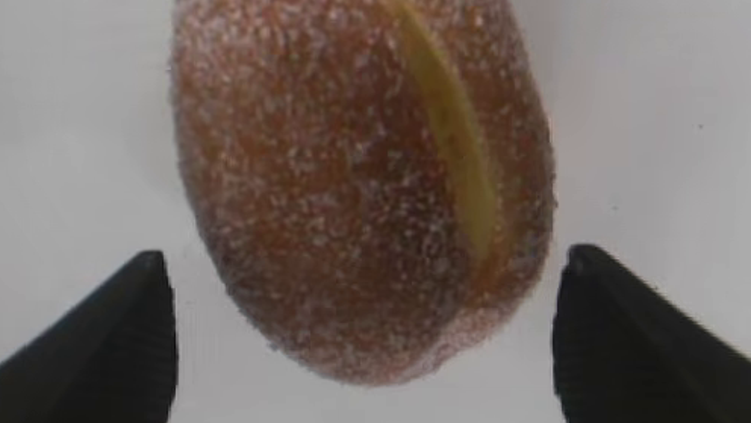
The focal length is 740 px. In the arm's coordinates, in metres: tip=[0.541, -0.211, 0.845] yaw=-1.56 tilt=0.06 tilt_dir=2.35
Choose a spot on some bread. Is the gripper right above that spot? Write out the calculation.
Bread: at (362, 134)
Spot straight below the gripper: (360, 271)
Gap right in the picture ≈ 0.000 m
Gap up in the picture ≈ 0.026 m
Picture right, in the arm's axes = (cos(yaw), sin(yaw)) = (cos(-1.56), sin(-1.56)) = (0.011, -1.000)
Picture up, in the arm's axes = (-sin(yaw), cos(yaw)) = (1.000, 0.011)
Move = gap right × picture right + gap up × picture up = 0.000 × (0.011, -1.000) + 0.026 × (1.000, 0.011) = (0.026, 0.000) m
Goal = tip + move = (0.541, -0.211) + (0.026, 0.000) = (0.567, -0.211) m
Distance to move = √(0.026² + 0.000²) = 0.026 m
Lined up (within 0.02 m)? 0.026 ≥ 0.02, so no
